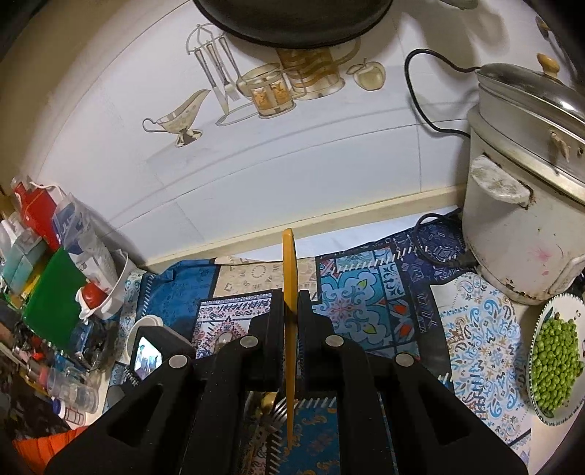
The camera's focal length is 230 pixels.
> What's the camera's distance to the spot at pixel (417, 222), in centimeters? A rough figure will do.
33 centimeters
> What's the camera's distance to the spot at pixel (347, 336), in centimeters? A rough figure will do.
28 centimeters
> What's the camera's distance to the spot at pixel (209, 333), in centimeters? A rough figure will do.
36 centimeters
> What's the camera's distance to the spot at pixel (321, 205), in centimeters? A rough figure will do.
39 centimeters
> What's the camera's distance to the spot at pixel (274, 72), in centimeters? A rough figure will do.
24 centimeters
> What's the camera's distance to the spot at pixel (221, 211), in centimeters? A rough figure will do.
41 centimeters
